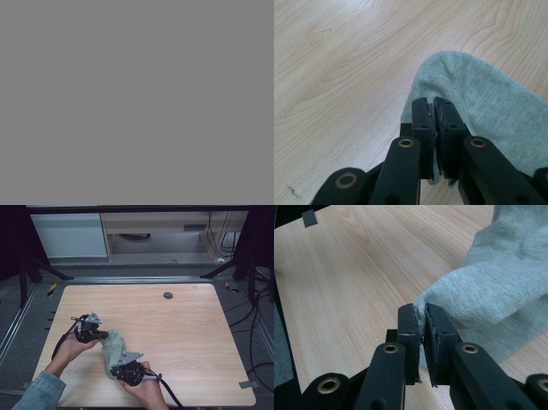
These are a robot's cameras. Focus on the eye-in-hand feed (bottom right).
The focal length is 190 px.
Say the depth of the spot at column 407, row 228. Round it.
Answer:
26 centimeters
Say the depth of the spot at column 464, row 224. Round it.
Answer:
25 centimeters
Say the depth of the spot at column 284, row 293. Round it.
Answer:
21 centimeters
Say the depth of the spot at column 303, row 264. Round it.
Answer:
24 centimeters
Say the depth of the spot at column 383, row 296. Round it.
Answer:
20 centimeters
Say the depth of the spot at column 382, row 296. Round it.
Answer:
20 centimeters
